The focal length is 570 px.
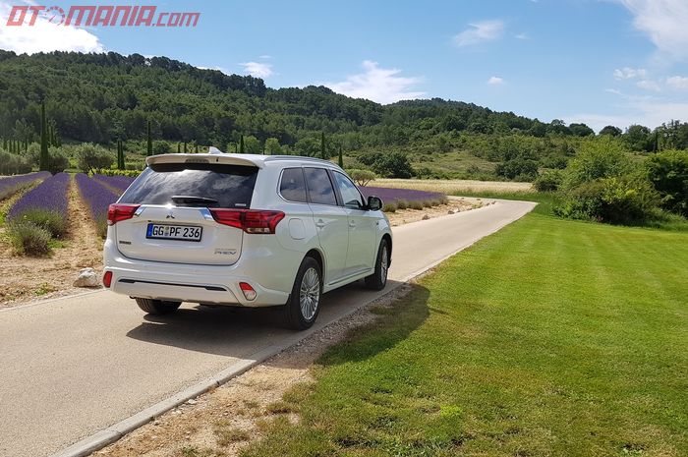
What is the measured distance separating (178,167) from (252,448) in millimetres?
3618

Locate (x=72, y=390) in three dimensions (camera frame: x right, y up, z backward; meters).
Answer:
(-2.12, -1.27, -4.46)

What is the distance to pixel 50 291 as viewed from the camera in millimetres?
8352

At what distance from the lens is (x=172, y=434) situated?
375 centimetres

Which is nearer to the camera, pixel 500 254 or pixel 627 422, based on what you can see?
pixel 627 422

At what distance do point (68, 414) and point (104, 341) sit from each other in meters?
1.95

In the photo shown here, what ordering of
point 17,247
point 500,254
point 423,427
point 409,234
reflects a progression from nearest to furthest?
point 423,427, point 17,247, point 500,254, point 409,234

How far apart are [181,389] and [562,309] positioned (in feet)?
19.1

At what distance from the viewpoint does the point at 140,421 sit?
12.8ft

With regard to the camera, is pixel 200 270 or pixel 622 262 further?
pixel 622 262

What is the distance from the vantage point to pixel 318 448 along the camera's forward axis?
11.5 ft

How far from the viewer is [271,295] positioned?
19.2 feet

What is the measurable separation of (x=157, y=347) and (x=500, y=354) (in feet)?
11.3

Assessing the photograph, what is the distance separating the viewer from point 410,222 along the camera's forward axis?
26812mm

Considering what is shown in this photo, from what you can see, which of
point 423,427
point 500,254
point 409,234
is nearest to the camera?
point 423,427

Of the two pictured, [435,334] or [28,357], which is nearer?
[28,357]

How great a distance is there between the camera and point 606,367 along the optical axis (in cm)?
546

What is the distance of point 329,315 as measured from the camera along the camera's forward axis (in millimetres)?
7426

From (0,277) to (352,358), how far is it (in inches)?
259

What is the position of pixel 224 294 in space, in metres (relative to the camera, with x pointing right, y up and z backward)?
(-1.18, -0.65, -5.65)

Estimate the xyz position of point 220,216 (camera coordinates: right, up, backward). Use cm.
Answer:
(-122, 12, -565)

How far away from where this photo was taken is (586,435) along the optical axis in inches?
152

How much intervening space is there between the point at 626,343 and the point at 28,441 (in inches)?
232
